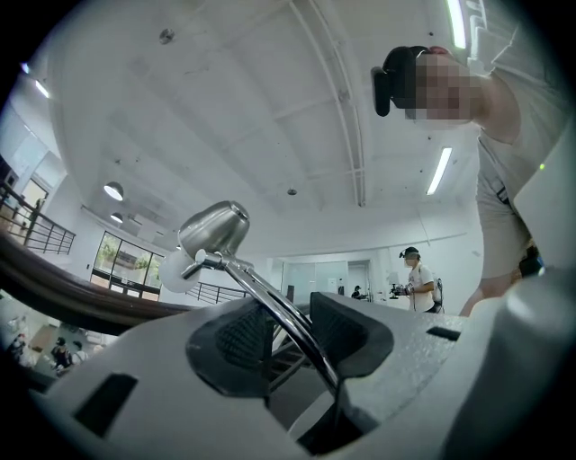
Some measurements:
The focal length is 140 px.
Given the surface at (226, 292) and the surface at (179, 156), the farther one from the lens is the surface at (226, 292).
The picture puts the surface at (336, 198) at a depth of 395 cm.
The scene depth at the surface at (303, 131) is 231 cm.
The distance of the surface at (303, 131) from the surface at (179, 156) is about 324 cm.
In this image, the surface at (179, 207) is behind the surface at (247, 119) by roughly 254 cm.
